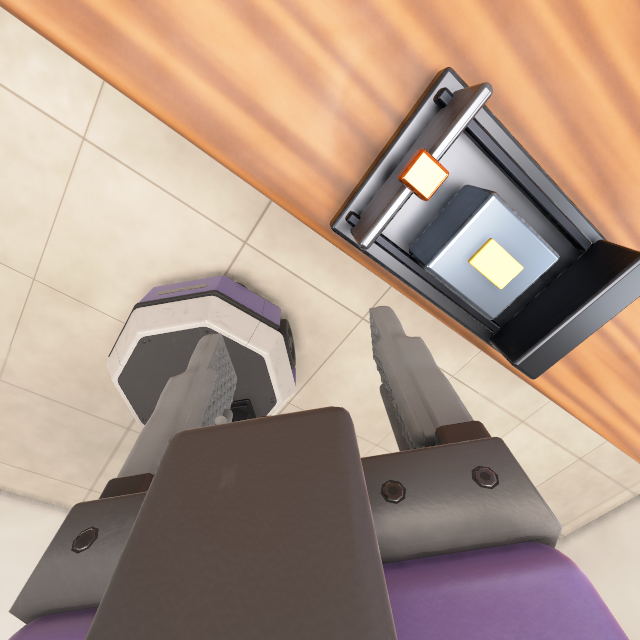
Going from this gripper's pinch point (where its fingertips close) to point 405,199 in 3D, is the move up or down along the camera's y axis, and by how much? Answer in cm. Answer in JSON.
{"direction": "up", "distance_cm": 7.1}

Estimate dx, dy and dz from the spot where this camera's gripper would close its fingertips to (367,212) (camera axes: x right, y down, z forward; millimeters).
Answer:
(36, -72, 25)

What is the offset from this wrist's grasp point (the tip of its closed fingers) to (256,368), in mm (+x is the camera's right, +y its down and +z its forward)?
(-159, 117, 707)

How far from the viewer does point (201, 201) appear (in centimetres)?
88.9

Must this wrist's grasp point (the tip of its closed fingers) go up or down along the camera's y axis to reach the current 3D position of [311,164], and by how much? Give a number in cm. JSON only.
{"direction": "up", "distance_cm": 10.3}

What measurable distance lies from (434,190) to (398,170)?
3.4 cm

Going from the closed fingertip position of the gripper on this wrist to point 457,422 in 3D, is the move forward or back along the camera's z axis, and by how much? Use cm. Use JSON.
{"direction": "back", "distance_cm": 7.2}

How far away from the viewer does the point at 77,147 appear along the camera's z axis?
31.89 inches

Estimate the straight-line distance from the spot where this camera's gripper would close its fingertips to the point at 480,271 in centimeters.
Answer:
10.6

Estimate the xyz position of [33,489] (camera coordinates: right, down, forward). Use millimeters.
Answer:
(-1241, 734, 1412)

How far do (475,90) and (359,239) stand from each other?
0.079m

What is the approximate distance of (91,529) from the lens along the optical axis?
0.214 ft

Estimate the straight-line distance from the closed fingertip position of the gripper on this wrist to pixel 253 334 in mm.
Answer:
707

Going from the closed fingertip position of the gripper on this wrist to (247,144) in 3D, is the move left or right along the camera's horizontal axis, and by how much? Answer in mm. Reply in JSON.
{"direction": "left", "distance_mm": 32}

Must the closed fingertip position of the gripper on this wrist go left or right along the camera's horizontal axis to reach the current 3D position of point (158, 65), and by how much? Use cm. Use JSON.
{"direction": "left", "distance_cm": 7.2}

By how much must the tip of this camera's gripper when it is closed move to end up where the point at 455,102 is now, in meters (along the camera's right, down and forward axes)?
(0.074, -0.115, -0.003)

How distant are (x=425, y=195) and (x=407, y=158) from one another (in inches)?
1.38

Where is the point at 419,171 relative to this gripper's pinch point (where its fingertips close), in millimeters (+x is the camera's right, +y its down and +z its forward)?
(54, -78, -12)

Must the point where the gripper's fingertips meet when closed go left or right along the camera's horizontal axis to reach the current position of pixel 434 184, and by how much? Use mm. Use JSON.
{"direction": "right", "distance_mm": 62}

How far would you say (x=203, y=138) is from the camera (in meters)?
0.182
